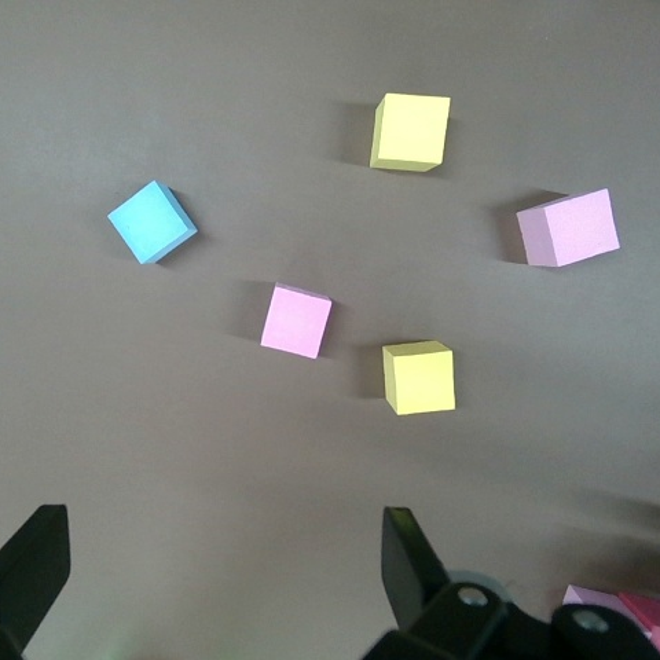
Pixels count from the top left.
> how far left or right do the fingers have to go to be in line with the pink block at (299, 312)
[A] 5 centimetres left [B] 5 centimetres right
[B]
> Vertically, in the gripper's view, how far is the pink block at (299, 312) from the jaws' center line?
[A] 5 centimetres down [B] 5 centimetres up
[B]
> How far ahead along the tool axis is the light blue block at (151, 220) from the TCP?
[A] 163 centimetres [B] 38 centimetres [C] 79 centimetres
[B]
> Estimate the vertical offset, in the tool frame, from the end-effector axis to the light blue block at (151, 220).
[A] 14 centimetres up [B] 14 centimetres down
[A]
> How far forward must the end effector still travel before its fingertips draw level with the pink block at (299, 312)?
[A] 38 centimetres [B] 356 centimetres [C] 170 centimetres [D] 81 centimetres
[A]
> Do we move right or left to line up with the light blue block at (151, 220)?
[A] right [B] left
[B]
